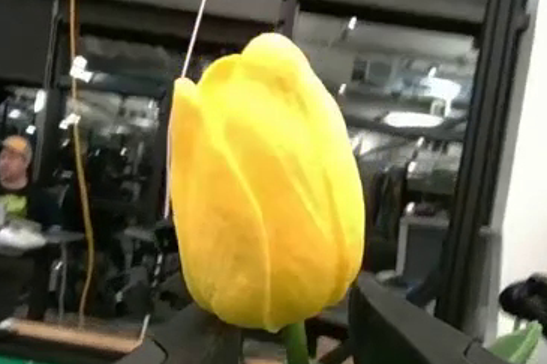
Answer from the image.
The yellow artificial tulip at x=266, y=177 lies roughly 3.8 centimeters from the fingertips.
